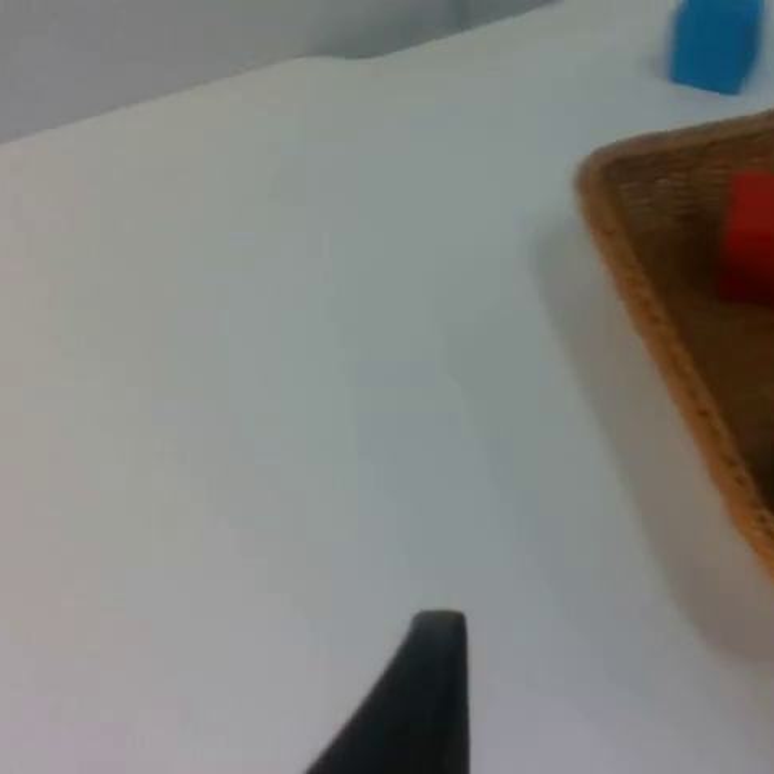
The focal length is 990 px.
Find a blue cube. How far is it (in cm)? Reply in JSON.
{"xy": [718, 33], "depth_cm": 65.1}
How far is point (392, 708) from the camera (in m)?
0.091
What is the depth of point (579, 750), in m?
0.397
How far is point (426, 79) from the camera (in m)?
0.719
